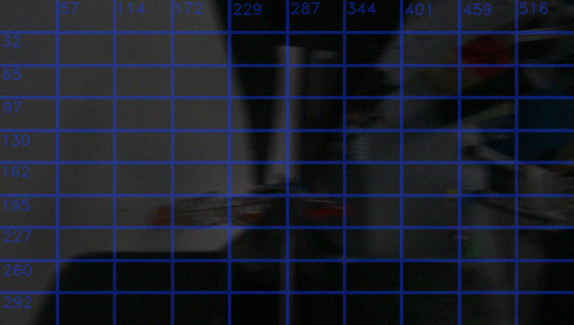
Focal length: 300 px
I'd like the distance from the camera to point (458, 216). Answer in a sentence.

That's 69.8 cm.

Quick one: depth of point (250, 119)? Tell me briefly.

Roughly 12.8 cm from the viewpoint.

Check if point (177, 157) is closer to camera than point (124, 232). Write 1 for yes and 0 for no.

0

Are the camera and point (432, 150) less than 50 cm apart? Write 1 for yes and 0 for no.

0

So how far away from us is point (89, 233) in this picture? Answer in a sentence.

The camera is 32.0 cm from point (89, 233).

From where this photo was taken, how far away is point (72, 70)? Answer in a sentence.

I'd say 35.6 cm.

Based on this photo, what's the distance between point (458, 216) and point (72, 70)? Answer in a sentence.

That's roughly 78.8 cm.

